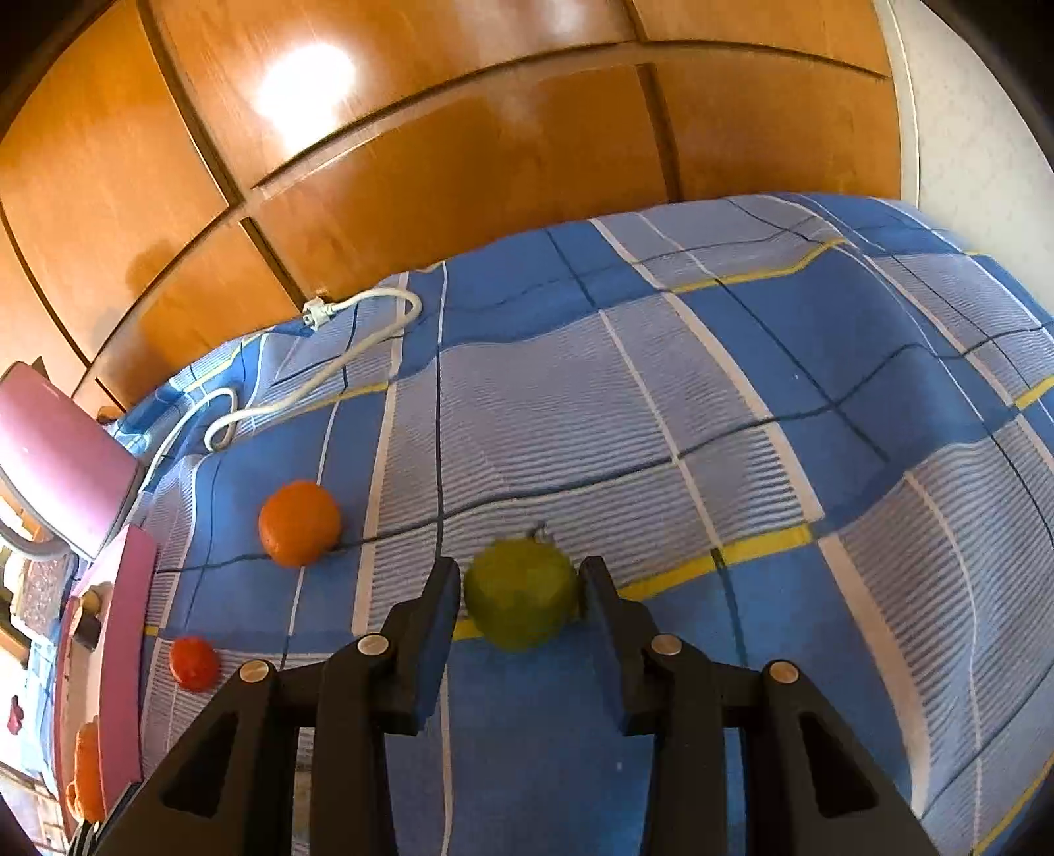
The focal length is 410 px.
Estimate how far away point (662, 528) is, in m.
0.13
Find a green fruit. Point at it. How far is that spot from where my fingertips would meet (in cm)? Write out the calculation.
Where the fingertips would meet: pixel (521, 570), depth ≈ 12.9 cm
Green fruit: pixel (521, 587), depth ≈ 10.1 cm
Ahead = object depth - fingertip depth = 10.1 - 12.9 = -2.8 cm
Right of the fingertips ≈ 0.0 cm
Down from the fingertips ≈ -0.4 cm
Distance = sqrt(ahead^2 + right^2 + down^2) = sqrt((-2.8)^2 + 0.0^2 + (-0.4)^2) = 2.8 cm
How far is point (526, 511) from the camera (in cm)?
15.0
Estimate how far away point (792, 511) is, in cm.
11.2
